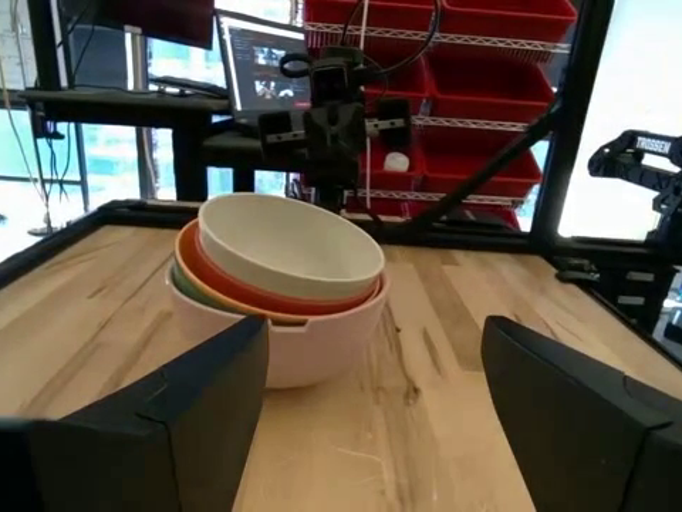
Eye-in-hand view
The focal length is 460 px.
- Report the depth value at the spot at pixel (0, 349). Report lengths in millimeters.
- ~403mm
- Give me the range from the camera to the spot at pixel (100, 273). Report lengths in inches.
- ~22.7in
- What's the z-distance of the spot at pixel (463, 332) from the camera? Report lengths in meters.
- ~0.512m
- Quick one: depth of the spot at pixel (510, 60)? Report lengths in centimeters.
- ~205.6cm
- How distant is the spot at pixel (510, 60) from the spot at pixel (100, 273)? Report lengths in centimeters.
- ~202.6cm
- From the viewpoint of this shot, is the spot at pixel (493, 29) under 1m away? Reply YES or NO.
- NO
